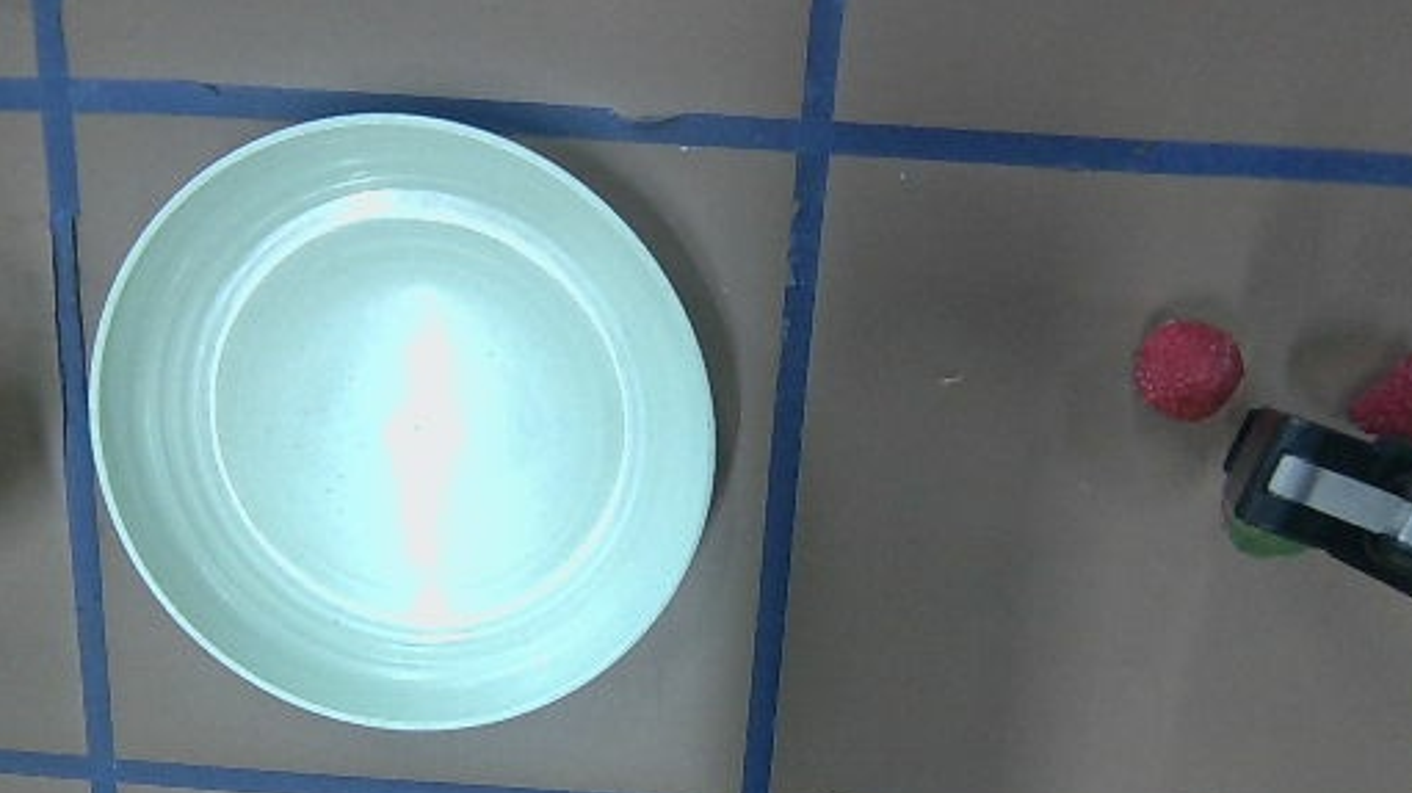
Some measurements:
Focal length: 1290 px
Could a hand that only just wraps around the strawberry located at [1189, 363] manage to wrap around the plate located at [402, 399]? no
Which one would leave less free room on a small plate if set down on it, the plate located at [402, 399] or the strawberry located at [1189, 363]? the plate
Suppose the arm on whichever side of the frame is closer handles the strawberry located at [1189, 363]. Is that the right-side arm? yes
